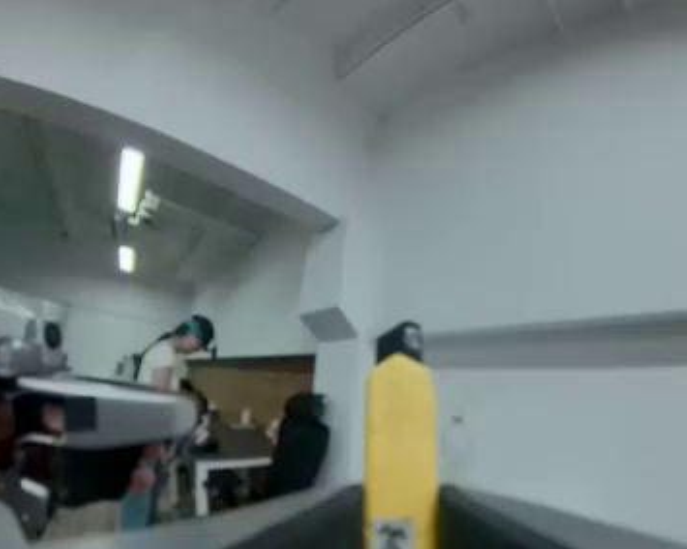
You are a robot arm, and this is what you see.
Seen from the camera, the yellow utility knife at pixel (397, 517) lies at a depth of 8.4 cm.
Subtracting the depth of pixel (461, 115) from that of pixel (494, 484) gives -63.0 cm.
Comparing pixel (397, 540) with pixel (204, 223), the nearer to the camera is pixel (397, 540).
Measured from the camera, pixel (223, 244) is 459.6 cm away.
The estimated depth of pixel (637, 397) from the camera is 54.2 cm.
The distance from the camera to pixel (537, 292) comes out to 80.4 cm.
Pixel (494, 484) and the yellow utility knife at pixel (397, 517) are 109.4 cm apart.
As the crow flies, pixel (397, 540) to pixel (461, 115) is 173.0 cm.
